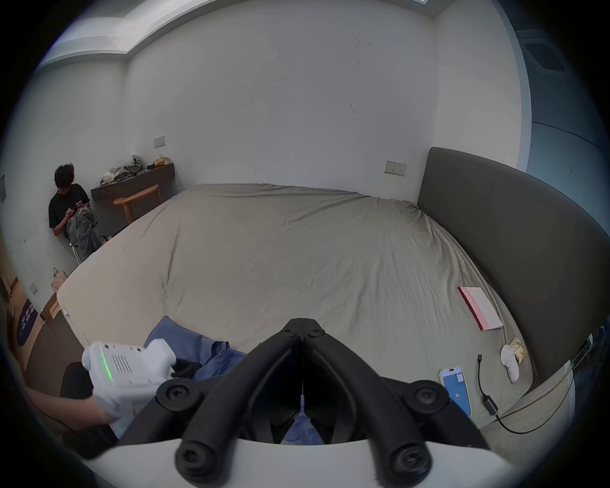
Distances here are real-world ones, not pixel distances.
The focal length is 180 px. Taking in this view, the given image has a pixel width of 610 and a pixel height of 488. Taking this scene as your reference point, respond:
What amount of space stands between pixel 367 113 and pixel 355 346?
139.9cm

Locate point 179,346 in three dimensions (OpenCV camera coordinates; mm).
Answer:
(-288, 233, 301)

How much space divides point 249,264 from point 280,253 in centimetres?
12.2

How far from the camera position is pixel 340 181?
1.340 meters

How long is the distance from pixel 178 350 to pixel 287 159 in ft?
4.428

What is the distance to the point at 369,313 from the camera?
443 mm

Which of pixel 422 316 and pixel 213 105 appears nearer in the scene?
pixel 422 316

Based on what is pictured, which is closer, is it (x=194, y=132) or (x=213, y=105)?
(x=213, y=105)

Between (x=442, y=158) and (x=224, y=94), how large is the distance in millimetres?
1696

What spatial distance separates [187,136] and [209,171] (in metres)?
0.417

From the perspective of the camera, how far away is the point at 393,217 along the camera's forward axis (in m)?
1.017

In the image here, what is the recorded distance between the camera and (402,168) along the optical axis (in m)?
1.208

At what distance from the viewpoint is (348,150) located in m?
1.201

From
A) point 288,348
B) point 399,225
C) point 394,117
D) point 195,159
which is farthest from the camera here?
point 195,159

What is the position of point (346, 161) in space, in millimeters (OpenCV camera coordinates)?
(312, -623, 1251)

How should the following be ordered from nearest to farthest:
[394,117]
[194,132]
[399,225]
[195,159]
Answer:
[399,225] < [394,117] < [194,132] < [195,159]

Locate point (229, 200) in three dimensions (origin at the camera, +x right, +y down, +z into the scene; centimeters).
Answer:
(-49.5, -28.4, 108.7)

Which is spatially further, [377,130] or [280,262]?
[377,130]

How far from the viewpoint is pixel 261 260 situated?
60.8 cm

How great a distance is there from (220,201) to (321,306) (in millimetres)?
970

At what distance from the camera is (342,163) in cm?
126.2

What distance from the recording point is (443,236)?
828mm

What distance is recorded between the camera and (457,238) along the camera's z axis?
2.555 ft
